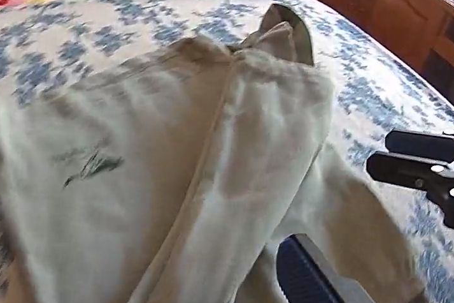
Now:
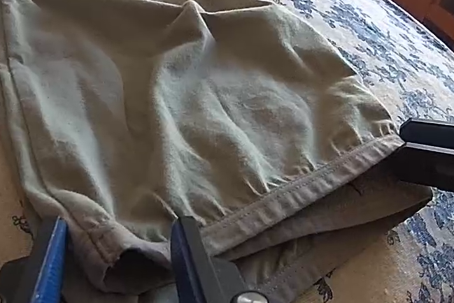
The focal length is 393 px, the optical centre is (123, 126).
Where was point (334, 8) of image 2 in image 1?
[349, 86]
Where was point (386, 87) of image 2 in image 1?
hidden
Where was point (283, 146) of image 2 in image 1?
hidden
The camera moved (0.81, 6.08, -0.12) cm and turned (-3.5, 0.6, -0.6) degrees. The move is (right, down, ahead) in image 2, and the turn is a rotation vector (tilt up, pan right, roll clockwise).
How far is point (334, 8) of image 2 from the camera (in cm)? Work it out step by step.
Match in image 1: (349, 86)
Lens distortion: too large to triangulate
Depth ~ 34.4 cm
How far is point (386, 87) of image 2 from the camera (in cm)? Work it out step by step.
Match in image 1: hidden, so can't triangulate
Depth ~ 25.2 cm
